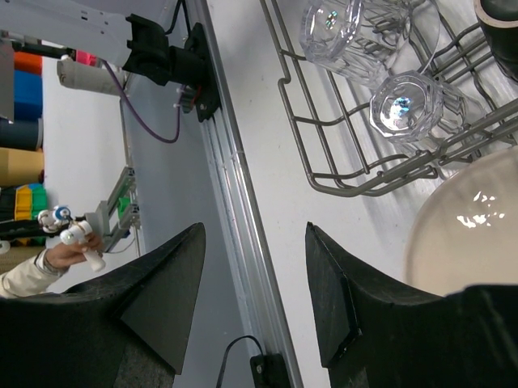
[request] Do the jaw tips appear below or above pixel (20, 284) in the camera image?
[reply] above
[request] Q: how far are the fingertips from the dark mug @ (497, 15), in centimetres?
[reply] 17.1
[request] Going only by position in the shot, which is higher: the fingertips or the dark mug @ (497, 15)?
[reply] the dark mug @ (497, 15)
